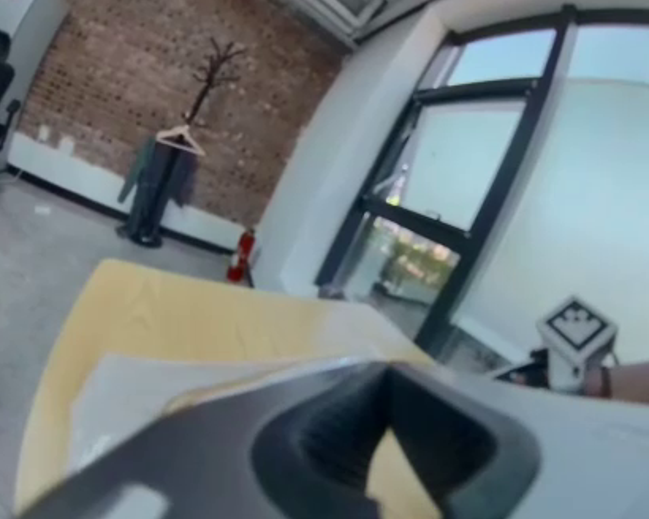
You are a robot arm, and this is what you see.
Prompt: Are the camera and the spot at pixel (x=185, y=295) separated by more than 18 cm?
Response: yes

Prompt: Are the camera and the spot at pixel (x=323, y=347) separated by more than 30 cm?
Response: yes

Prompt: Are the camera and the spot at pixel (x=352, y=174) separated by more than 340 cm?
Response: no

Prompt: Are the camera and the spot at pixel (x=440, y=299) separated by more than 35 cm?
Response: yes

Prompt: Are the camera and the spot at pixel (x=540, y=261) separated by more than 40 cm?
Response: yes

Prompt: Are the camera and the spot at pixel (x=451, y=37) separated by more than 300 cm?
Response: no

